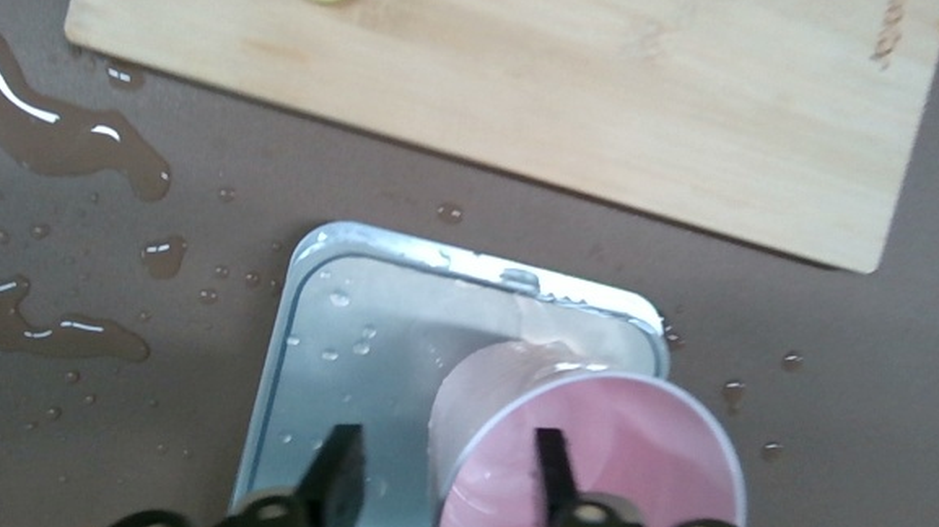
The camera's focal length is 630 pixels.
teleop check: sideways distance from claw to the scale near x=353, y=339? Tell me briefly.
=> That's 34mm to the left.
how far forward must the claw go to be level with the scale near x=353, y=339
Tell me briefly.
=> I'd say 51mm.
Give the up/down error between the gripper's forward axis and the scale near x=353, y=339, measured in the wrist camera view. Tell me briefly.
=> 27mm up in the tool frame.
